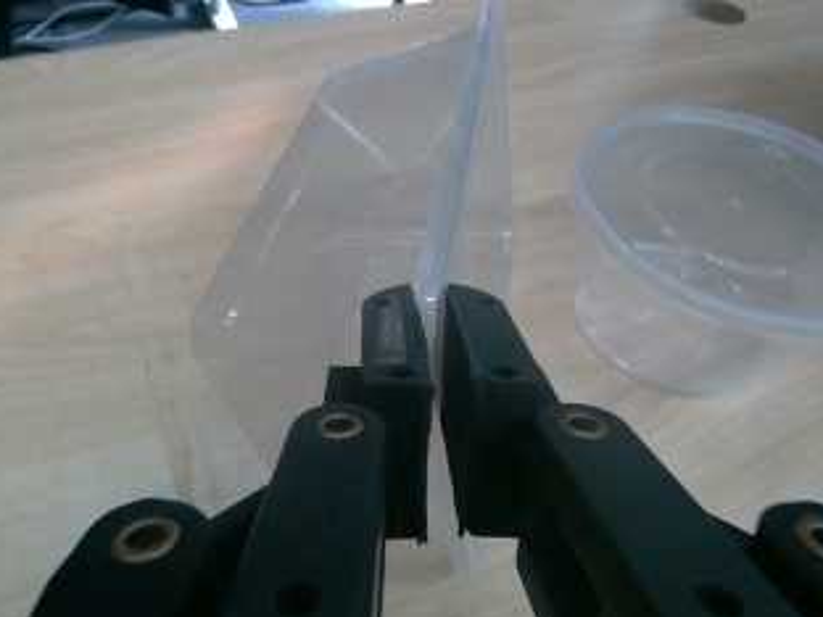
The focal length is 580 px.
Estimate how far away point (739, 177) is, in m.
0.23
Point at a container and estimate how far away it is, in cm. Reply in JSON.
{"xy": [779, 233], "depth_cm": 21.5}
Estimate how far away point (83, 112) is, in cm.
34.0
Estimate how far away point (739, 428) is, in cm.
22.2
